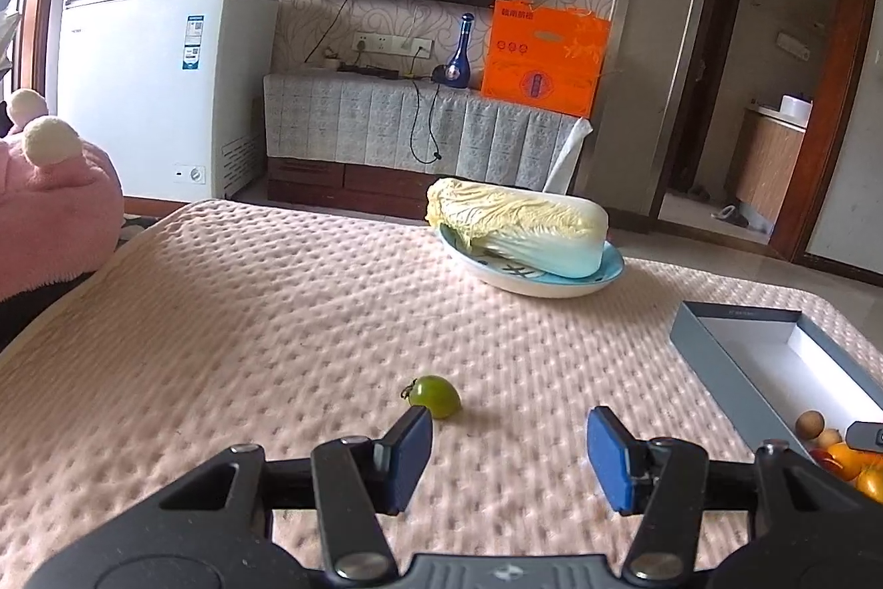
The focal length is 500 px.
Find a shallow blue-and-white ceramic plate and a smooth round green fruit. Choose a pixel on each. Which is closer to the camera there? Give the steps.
Shallow blue-and-white ceramic plate: at (539, 287), depth ≈ 45.8 cm
Smooth round green fruit: at (432, 387), depth ≈ 30.8 cm
Comparison: 30.8 < 45.8
Closer: smooth round green fruit
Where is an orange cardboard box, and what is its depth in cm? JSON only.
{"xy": [543, 55], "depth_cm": 158.8}
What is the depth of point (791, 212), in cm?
252.3
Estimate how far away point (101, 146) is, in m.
1.35
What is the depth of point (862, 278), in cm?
260.2
